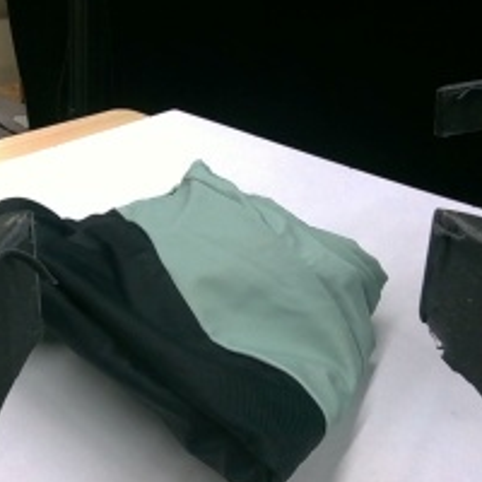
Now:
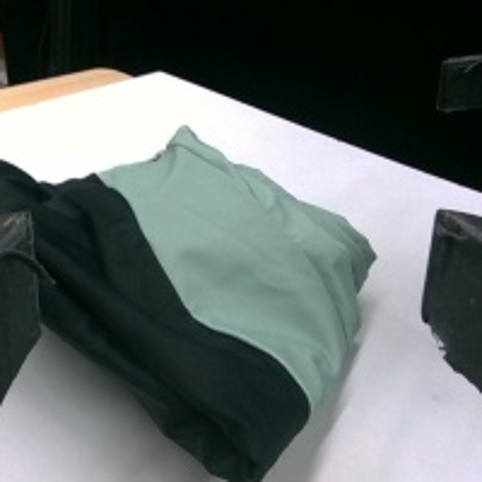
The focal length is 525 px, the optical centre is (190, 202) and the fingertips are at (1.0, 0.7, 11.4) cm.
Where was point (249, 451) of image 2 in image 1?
[267, 461]
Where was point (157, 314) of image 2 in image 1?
[178, 337]
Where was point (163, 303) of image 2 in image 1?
[183, 326]
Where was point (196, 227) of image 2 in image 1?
[211, 255]
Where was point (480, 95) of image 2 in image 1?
[476, 119]
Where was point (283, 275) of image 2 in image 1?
[296, 298]
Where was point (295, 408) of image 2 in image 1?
[311, 422]
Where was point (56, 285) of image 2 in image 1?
[79, 310]
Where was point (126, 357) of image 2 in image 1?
[149, 377]
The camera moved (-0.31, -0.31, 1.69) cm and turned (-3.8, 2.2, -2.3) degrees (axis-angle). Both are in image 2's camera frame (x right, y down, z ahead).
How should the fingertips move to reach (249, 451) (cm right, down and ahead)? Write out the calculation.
In image 1: (267, 461)
Lens distortion: small
Corrected for the turn = (267, 461) rotated by (3.8, -2.2, 2.3) degrees = (235, 420)
Disparity in y = 420 - 451 = -31 px
Pixels from centre = 420 - 202 = 218 px
Depth = (focal length * move down - pixels from centre * move ahead) / disparity = (525 * (-0.31) - 218 * 1.69) / (-31) = (-162.75 - 368.42) / (-31) = -531.17 / (-31) = 17.1 cm
Right of the camera = (x - centre x) * depth / focal length = (249 - 190) * 17.1 / 525 = 1.9 cm
Down from the camera = (y - centre y) * depth / focal length = (451 - 202) * 17.1 / 525 = 8.1 cm
From the fingertips = (right, down, depth) - fingertips = (1.9, 8.1, 17.1) - (1.0, 0.7, 11.4) = (0.9, 7.4, 5.7) cm
Between the fingers? no
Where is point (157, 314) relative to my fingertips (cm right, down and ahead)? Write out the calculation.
In image 1: (178, 337)
Lens distortion: small
Corrected for the turn = (178, 337) rotated by (3.8, -2.2, 2.3) degrees = (153, 300)
Disparity in y = 300 - 314 = -14 px
Pixels from centre = 300 - 202 = 98 px
Depth = (focal length * move down - pixels from centre * move ahead) / disparity = (525 * (-0.31) - 98 * 1.69) / (-14) = (-162.75 - 165.62) / (-14) = -328.37 / (-14) = 23.5 cm
Right of the camera = (x - centre x) * depth / focal length = (157 - 190) * 23.5 / 525 = -1.5 cm
Down from the camera = (y - centre y) * depth / focal length = (314 - 202) * 23.5 / 525 = 5.0 cm
From the fingertips = (right, down, depth) - fingertips = (-1.5, 5.0, 23.5) - (1.0, 0.7, 11.4) = (-2.5, 4.3, 12.1) cm
Between the fingers? no
